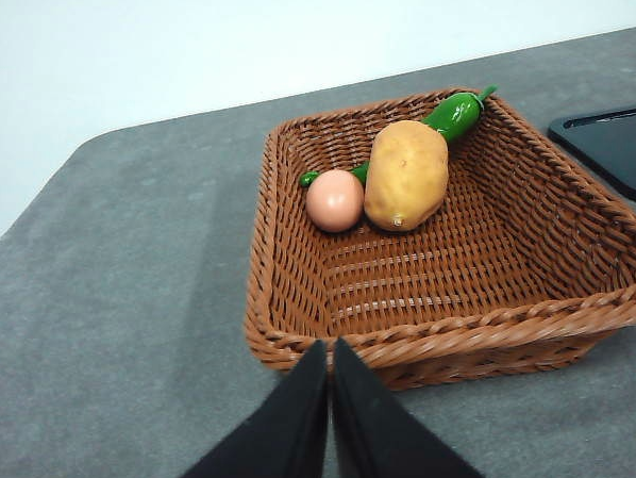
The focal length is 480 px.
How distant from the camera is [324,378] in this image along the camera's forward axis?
104 mm

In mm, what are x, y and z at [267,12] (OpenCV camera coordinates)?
(-66, -299, 641)

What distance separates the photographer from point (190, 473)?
7.2 centimetres

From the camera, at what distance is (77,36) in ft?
2.074

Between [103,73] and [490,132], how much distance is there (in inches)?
20.80

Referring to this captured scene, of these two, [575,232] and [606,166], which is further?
[606,166]

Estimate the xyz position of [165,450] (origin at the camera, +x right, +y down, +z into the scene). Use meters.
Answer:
(-0.076, 0.105, 0.244)

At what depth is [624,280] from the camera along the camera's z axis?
22.0 centimetres

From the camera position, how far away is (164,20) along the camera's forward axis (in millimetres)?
633

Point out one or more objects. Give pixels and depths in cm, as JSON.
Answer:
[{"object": "green pepper", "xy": [452, 114], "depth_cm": 39.0}]

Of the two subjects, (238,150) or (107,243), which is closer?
(107,243)

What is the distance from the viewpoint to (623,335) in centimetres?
25.3

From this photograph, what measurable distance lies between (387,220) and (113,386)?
196 millimetres

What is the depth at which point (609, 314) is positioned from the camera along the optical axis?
0.623 ft

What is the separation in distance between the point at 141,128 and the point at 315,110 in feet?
0.845

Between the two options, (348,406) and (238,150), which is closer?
(348,406)

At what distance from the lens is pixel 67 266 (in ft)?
1.344

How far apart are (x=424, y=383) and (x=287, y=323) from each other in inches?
2.98
